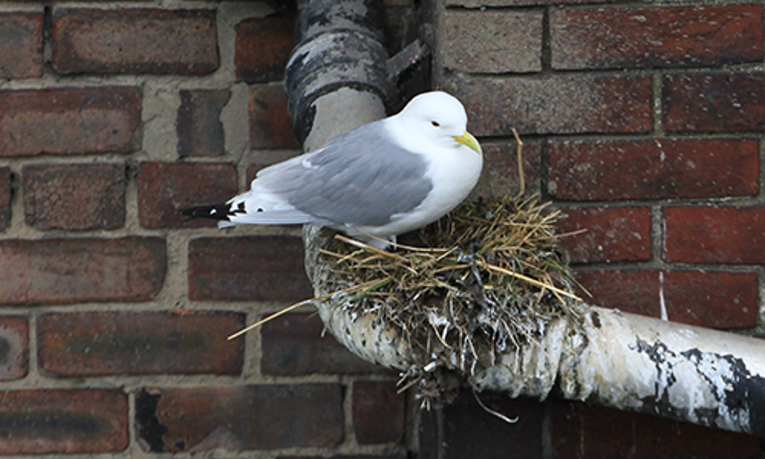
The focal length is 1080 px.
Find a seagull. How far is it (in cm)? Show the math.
Pixel: (369, 178)
Edge pixels: (179, 211), (479, 144)
Apparent size = √((479 − 179)² + (211 − 144)²) = 307 px
True size ≈ 30.1 cm
Depth = focal length × true size ÷ apparent size = 1080 × 30.1 ÷ 307 = 105.9 cm
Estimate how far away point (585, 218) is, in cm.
116.6
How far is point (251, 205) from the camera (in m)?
1.061
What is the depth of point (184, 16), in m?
1.310
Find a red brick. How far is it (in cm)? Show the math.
Pixel: (654, 169)
Edge pixels: (550, 170), (758, 167)
Apparent size = √((758 − 550)² + (170 − 167)²) = 208 px
True size ≈ 22.3 cm
Depth = focal length × true size ÷ apparent size = 1080 × 22.3 ÷ 208 = 115.8 cm
